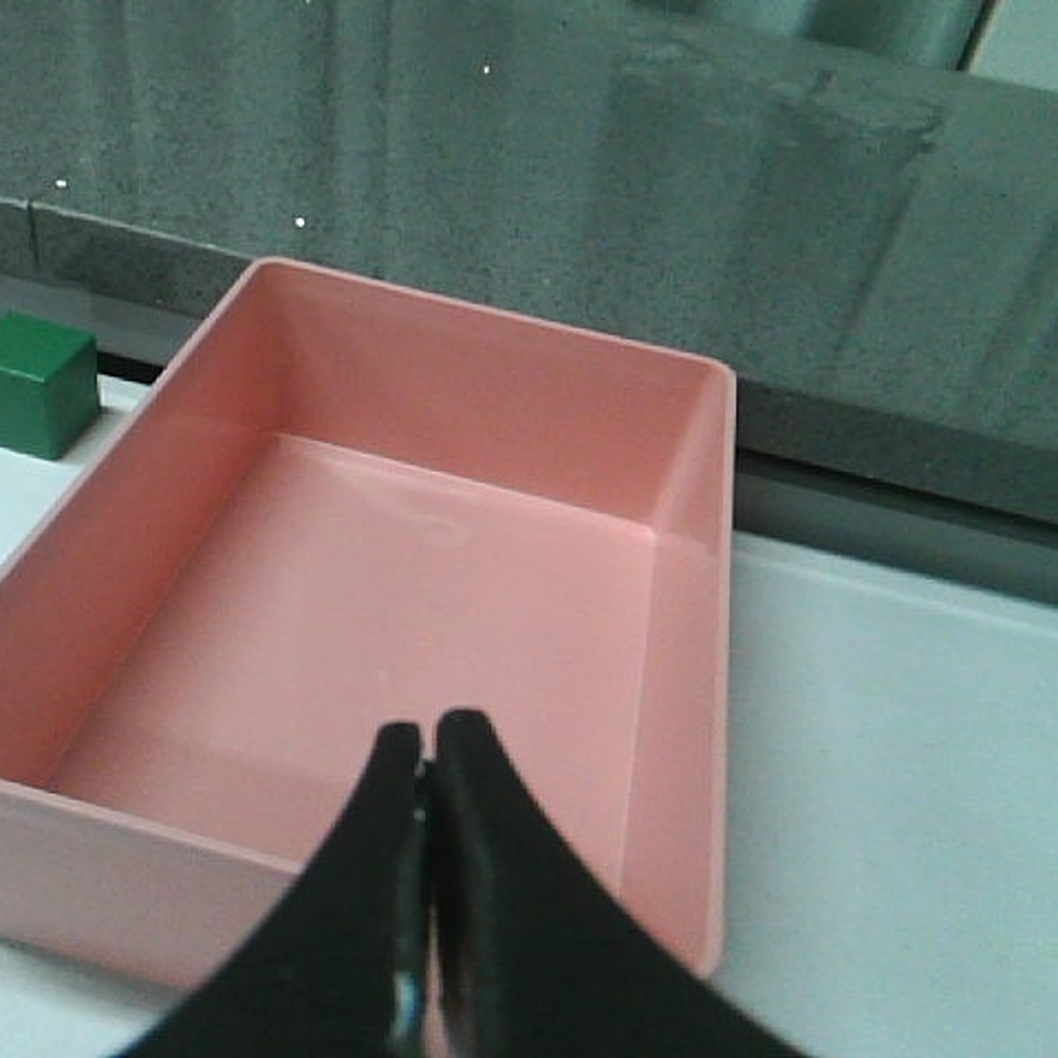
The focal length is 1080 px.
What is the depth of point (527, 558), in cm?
52.8
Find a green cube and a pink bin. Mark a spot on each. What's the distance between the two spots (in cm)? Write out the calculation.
Green cube: at (27, 375), depth ≈ 52.3 cm
Pink bin: at (380, 505), depth ≈ 54.5 cm
Gap in the image plane ≈ 18.0 cm
Depth gap = 54.5 - 52.3 = 2.2 cm
Total distance = sqrt(gap in the image plane^2 + depth gap^2) = sqrt(18.0^2 + 2.2^2) = 18.1 cm
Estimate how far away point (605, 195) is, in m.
0.65
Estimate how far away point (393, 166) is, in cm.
64.5
